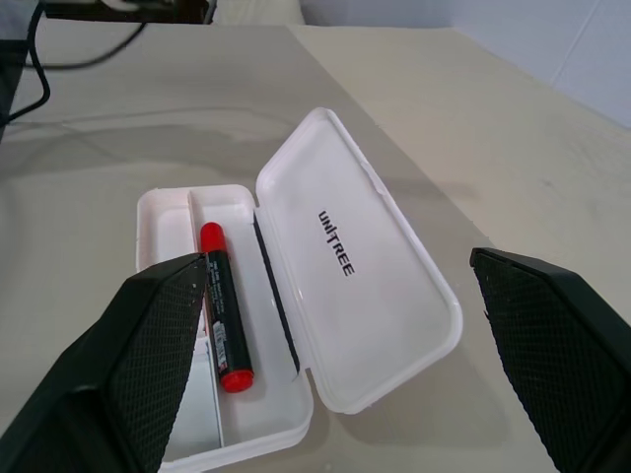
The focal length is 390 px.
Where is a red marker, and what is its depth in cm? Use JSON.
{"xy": [233, 364], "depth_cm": 21.5}
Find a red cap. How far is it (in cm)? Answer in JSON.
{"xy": [213, 238], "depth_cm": 27.8}
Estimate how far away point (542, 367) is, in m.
0.072
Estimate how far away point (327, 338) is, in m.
0.213
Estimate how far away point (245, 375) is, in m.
0.214
